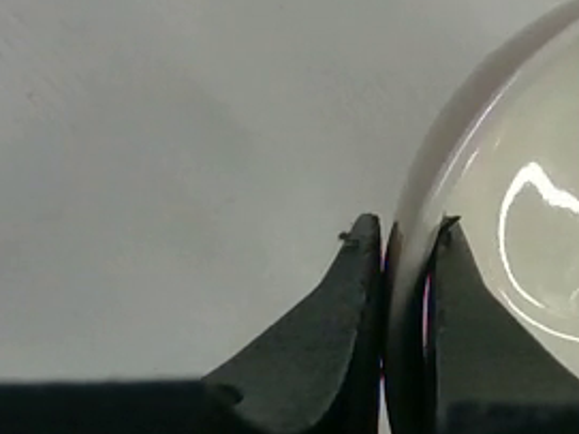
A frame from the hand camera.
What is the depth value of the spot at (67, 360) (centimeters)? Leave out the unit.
33.6
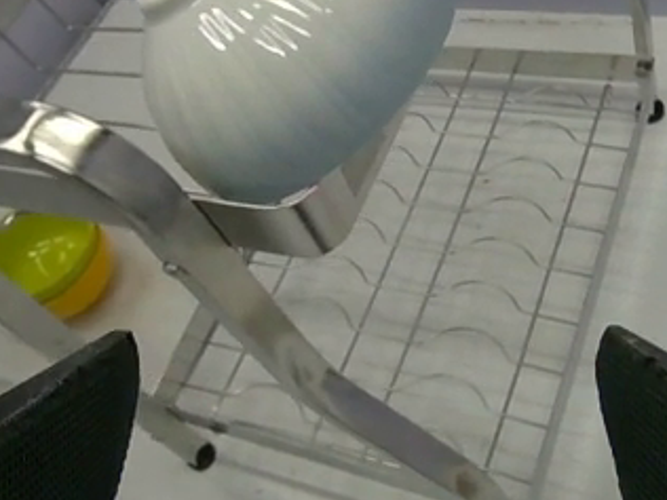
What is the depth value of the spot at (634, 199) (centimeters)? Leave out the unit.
64.3
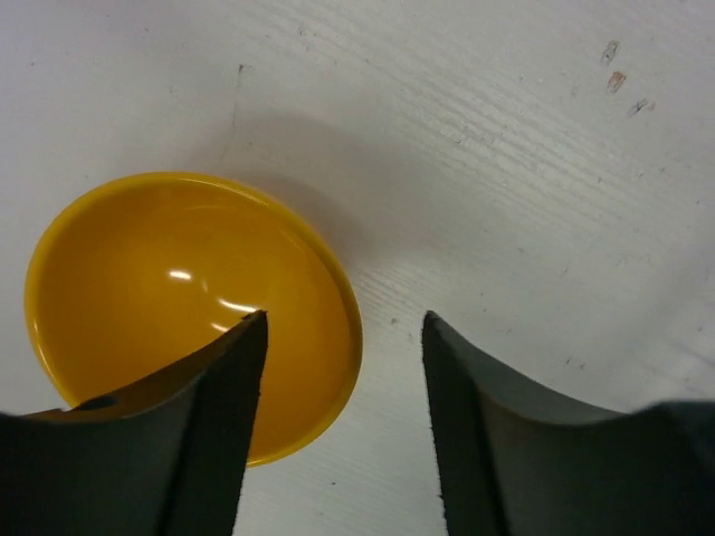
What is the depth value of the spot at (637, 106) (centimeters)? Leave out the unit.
16.6
